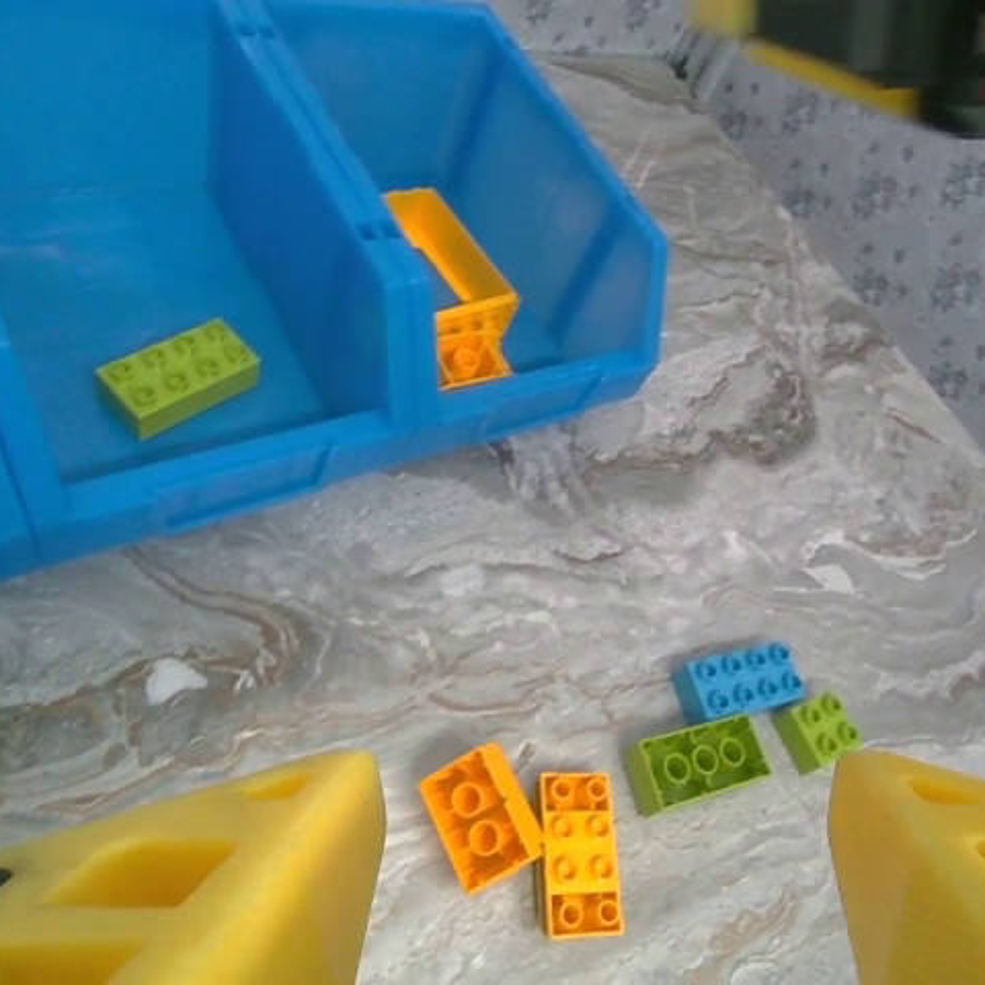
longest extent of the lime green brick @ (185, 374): 0.065 m
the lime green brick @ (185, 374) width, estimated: 0.036 m
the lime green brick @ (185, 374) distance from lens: 0.367 m
